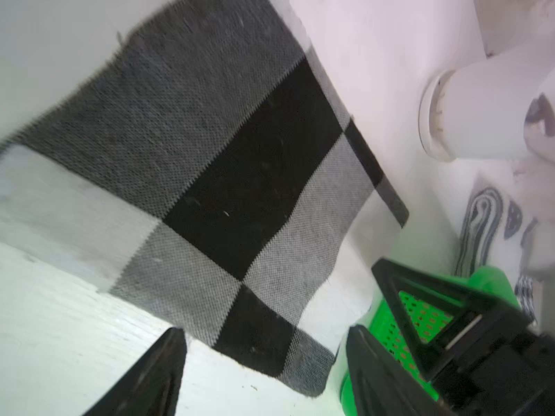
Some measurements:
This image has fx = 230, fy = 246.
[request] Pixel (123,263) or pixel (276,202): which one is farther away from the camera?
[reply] Pixel (276,202).
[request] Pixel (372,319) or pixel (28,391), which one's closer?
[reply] Pixel (28,391).
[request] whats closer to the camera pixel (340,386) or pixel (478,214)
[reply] Pixel (340,386).
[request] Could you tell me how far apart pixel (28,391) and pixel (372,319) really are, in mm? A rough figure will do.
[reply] 340 mm.
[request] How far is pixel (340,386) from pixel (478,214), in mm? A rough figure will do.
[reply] 350 mm.
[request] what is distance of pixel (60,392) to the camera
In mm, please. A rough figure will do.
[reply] 153 mm.
